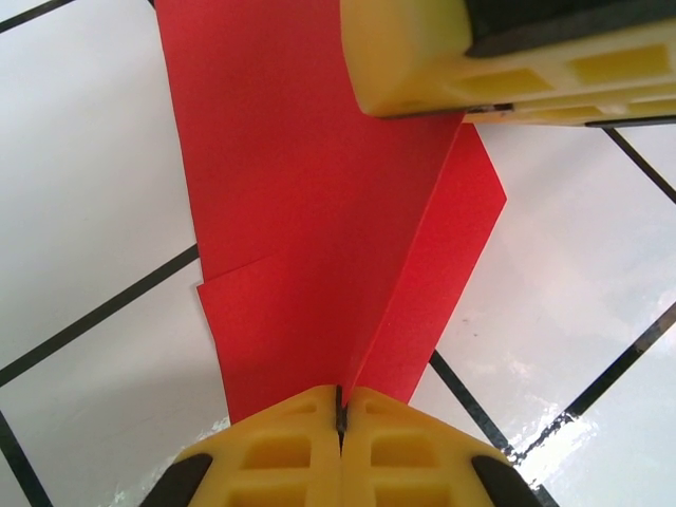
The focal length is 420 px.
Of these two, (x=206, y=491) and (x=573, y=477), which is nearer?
(x=206, y=491)

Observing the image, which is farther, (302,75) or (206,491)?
(302,75)

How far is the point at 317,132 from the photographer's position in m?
0.13

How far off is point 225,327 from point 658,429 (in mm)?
124

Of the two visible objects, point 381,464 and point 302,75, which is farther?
point 302,75

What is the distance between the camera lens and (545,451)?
0.11 m

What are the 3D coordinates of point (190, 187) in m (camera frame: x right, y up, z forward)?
(-0.043, 0.020, 0.125)

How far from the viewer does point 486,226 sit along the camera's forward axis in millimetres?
128

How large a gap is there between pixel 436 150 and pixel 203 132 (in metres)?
0.07

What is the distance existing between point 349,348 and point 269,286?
0.090ft

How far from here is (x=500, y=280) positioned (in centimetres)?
12.5

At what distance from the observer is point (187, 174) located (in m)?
0.13

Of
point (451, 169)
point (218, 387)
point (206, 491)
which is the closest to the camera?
point (206, 491)

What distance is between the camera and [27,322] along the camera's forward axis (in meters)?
0.11

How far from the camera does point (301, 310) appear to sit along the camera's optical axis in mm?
115

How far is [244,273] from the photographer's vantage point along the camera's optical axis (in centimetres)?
11.7

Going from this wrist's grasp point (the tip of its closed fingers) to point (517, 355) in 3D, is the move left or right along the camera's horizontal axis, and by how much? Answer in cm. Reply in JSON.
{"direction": "right", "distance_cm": 5.0}

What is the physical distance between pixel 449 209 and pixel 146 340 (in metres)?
0.10

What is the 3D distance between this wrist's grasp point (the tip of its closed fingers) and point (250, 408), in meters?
0.03

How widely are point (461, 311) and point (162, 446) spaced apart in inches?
3.48

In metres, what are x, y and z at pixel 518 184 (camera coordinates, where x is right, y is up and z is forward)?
(0.059, 0.023, 0.134)

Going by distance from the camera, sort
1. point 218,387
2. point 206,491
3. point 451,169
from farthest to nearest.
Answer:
point 451,169, point 218,387, point 206,491

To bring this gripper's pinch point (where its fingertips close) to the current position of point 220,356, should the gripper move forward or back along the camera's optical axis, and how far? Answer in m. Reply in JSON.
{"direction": "forward", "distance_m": 0.018}

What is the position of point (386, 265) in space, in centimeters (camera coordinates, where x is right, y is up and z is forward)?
(1.4, -0.3, 12.0)

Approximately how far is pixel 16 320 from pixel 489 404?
0.13m

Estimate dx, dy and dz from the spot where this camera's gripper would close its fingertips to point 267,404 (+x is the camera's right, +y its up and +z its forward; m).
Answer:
(-0.019, -0.005, 0.015)

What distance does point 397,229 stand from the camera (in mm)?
123
